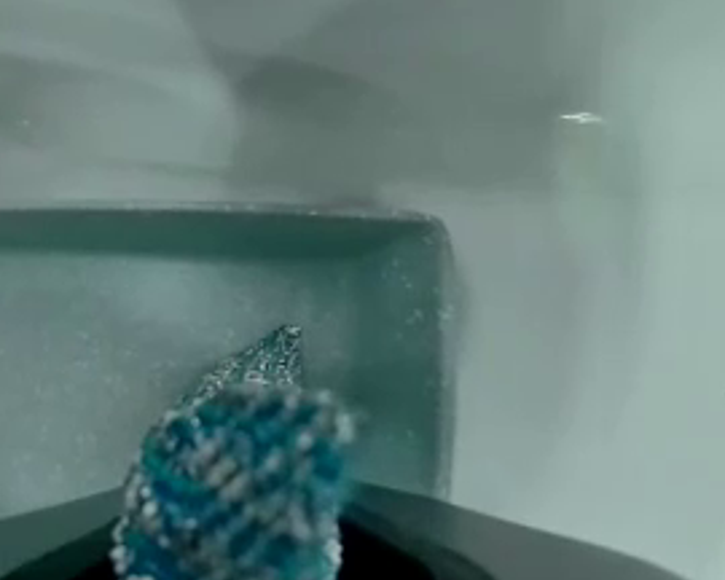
dist the surface at 208,331 to the surface at 55,441?
(A) 28.5cm (B) 57.1cm (C) 7.1cm (D) 14.2cm
Answer: (C) 7.1cm
Tell me the distance from the viewpoint to the surface at 208,331.
(A) 7.0cm (B) 24.2cm (C) 13.0cm
Answer: (C) 13.0cm
The surface at 269,197 — depth?
(A) 7.1cm (B) 13.1cm
Answer: (B) 13.1cm
Could you estimate how far the surface at 55,441 is from the camera?
(A) 49.5cm (B) 23.6cm (C) 11.2cm
Answer: (C) 11.2cm
Find the depth of the surface at 25,288.
(A) 11.7cm (B) 5.9cm (C) 3.0cm (D) 23.1cm
Answer: (A) 11.7cm
From this vantage point, how far off is the surface at 253,213?
(A) 11.2cm (B) 18.0cm
Answer: (A) 11.2cm
Measure the surface at 253,213 to the surface at 106,229, straight line.
(A) 5.0cm (B) 8.1cm
Answer: (A) 5.0cm
What's the depth to the surface at 106,229?
(A) 11.1cm (B) 39.3cm (C) 20.9cm (D) 5.9cm
Answer: (A) 11.1cm
